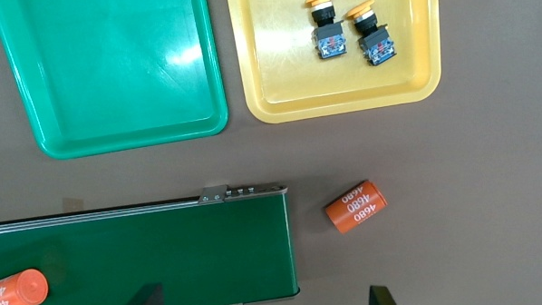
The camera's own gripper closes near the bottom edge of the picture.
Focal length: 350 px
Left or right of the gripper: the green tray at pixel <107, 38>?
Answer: Left.
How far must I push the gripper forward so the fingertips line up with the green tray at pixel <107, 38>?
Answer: 31.3 cm.
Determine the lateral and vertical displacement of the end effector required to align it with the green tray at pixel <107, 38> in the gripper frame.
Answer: Left 22.6 cm, then up 19.1 cm.
